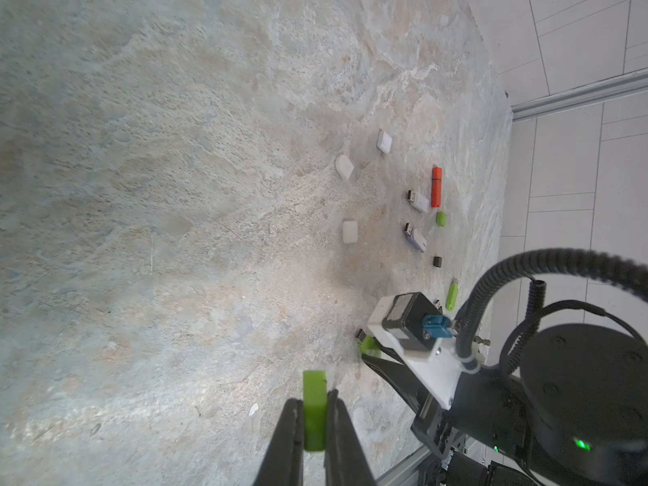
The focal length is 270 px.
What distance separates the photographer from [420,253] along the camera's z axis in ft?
1.290

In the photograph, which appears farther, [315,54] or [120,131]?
[315,54]

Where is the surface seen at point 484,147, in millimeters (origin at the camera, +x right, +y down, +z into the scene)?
(336, -186, 586)

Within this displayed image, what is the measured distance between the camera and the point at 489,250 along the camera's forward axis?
64.3 cm

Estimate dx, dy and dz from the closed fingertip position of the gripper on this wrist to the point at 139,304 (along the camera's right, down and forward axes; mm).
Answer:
(-101, -22, 56)

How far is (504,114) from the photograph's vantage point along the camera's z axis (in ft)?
2.252

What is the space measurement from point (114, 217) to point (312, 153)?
0.151 m

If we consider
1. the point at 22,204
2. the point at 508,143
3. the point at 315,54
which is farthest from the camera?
the point at 508,143

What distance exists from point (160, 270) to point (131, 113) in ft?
0.263

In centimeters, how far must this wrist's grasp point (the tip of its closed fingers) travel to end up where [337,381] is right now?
19.7

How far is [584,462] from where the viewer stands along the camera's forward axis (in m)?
0.137

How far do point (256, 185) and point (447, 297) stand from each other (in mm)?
397

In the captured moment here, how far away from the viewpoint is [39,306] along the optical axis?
0.120m

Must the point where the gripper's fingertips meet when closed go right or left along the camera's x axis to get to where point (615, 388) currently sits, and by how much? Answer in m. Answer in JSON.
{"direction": "right", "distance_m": 0.142}

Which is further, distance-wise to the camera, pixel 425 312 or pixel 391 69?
pixel 391 69

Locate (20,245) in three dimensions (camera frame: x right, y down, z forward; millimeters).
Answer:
(-134, 1, 116)

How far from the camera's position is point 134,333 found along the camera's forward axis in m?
0.147

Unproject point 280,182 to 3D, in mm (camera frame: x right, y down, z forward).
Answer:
(-35, -43, 215)

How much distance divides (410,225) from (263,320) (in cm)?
23.9

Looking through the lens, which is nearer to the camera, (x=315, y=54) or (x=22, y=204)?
(x=22, y=204)

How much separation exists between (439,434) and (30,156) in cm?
31.6

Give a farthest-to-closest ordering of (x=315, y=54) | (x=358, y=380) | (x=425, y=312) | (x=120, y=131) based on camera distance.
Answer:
(x=358, y=380)
(x=315, y=54)
(x=425, y=312)
(x=120, y=131)

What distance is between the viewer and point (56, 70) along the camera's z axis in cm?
12.4

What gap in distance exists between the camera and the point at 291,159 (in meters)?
0.221

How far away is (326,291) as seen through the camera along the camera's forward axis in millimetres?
255

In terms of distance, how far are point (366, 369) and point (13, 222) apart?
11.95 inches

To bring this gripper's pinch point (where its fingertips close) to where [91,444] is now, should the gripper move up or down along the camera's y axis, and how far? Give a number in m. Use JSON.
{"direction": "down", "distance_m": 0.044}
